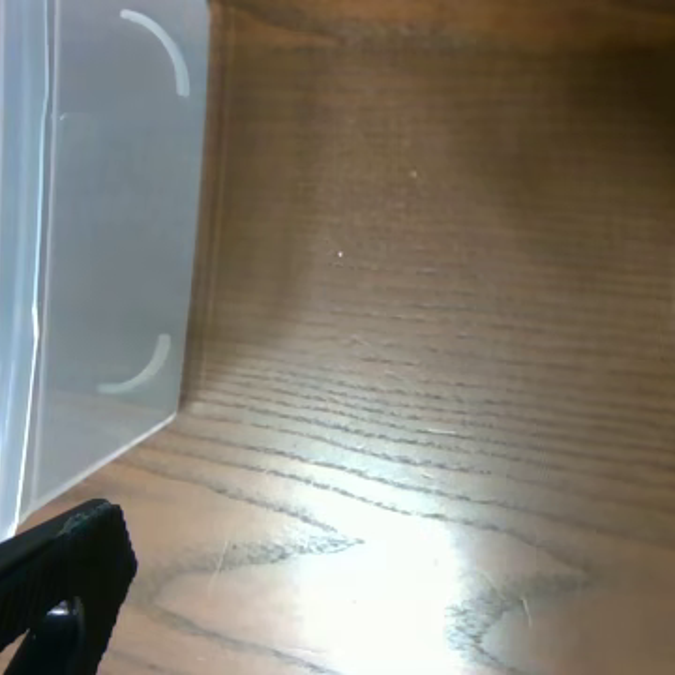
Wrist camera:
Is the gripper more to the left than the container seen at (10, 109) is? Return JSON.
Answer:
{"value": false}
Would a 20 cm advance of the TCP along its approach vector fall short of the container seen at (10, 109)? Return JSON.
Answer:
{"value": false}
